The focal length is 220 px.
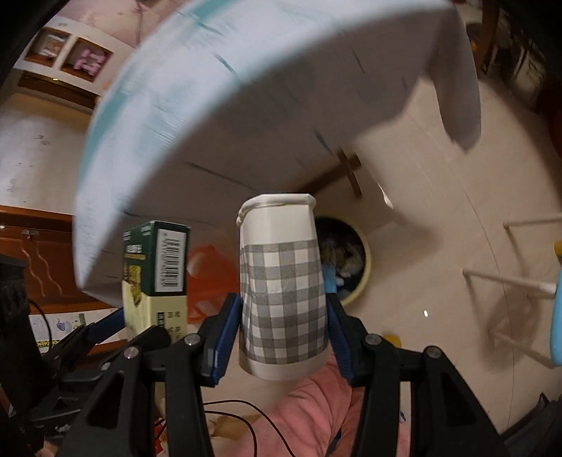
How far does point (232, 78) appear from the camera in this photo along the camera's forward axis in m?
0.120

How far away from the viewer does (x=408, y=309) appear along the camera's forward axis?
0.588 m

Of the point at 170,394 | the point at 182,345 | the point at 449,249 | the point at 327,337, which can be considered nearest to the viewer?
the point at 170,394

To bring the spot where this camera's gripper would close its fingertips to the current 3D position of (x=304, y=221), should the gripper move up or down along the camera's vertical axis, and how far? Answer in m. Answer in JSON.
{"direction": "up", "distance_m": 0.046}

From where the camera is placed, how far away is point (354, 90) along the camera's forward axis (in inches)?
5.71

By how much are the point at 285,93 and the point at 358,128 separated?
0.368 feet

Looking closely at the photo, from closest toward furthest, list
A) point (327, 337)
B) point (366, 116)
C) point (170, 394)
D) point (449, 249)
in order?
point (170, 394)
point (327, 337)
point (366, 116)
point (449, 249)

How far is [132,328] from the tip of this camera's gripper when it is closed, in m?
0.130

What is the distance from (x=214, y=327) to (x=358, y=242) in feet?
1.527

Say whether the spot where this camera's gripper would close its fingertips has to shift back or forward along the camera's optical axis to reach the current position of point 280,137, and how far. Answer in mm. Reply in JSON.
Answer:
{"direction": "forward", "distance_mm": 44}

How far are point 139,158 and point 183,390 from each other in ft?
0.655

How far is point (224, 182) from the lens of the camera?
0.642 ft

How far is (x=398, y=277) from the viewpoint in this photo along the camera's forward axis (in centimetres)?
61.2

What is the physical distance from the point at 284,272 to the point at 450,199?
2.433ft

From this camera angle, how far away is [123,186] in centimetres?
17.4

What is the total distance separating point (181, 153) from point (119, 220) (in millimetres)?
106

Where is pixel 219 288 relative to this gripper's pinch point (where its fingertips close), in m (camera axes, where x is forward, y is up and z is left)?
(0.604, -0.129, 0.220)

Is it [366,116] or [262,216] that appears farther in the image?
[366,116]

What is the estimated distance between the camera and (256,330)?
0.093 meters

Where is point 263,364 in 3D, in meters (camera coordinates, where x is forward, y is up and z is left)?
(0.089, -0.058, 0.008)

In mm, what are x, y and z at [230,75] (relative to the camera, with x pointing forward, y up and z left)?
(121, 123, 37)

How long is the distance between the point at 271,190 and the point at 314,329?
192mm

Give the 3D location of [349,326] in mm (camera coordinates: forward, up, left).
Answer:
(86, -37, -30)

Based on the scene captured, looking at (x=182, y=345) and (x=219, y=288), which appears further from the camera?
(x=219, y=288)

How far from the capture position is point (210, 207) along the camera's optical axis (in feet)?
0.741

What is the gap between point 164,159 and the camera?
0.144m

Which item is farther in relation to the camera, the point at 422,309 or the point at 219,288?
the point at 219,288
